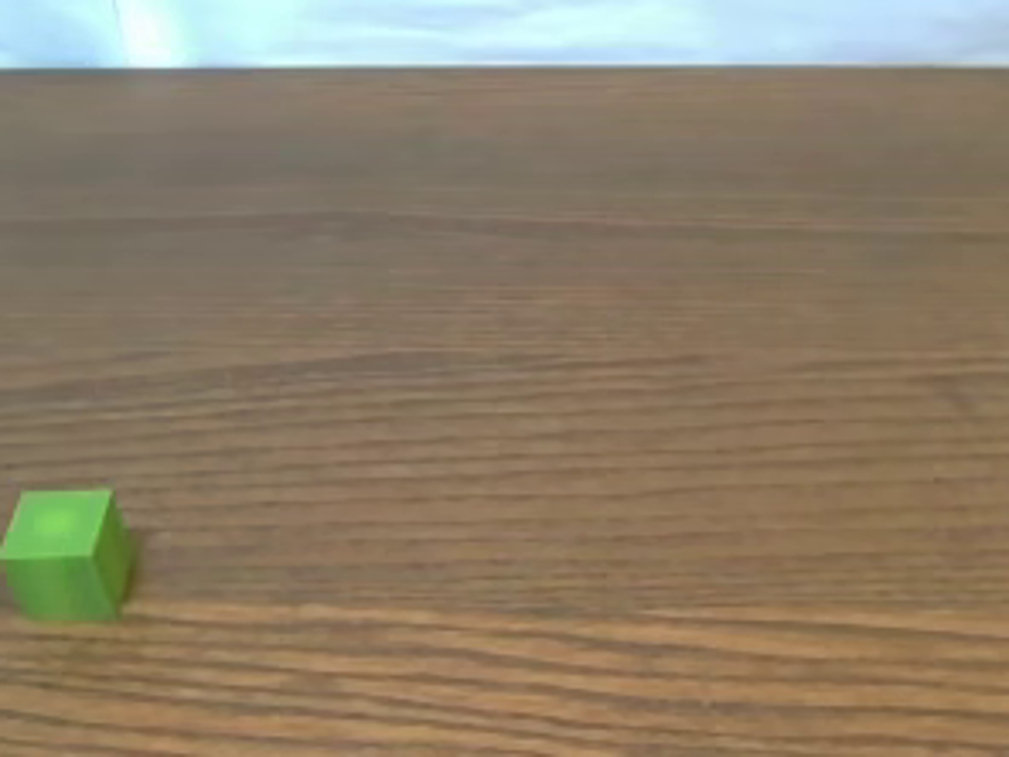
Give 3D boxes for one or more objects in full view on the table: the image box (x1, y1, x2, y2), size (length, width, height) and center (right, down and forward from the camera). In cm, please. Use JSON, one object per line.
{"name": "green cube", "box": [0, 491, 133, 621], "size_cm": [3.0, 2.6, 2.2], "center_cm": [-12.4, 5.1, 31.5]}

